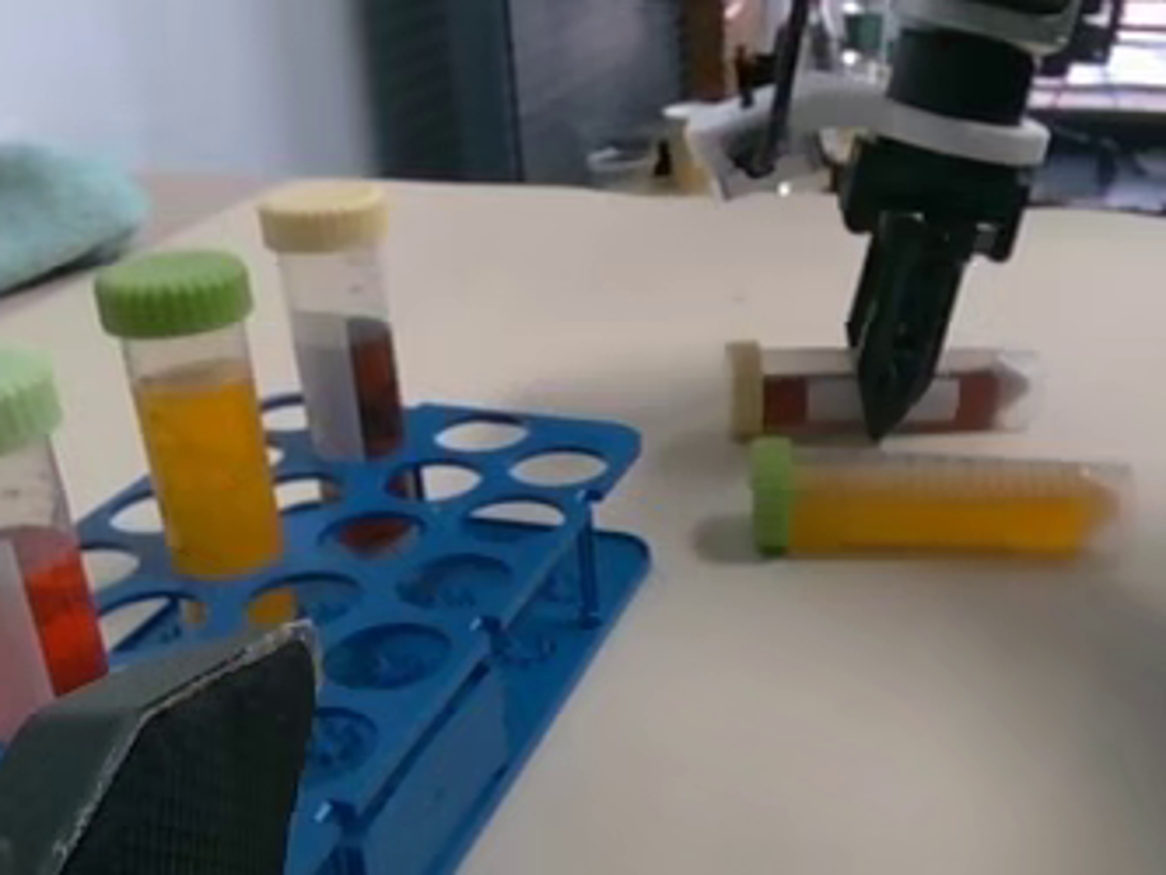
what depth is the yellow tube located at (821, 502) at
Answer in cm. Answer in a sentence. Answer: From the viewpoint of this photo, the yellow tube located at (821, 502) is 42.8 centimeters away.
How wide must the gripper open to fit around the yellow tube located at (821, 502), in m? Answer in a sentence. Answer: The yellow tube located at (821, 502) has a width of 0.031 meters.
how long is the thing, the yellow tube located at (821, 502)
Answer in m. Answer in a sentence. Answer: A ruler laid along the yellow tube located at (821, 502) would read about 0.114 meters.
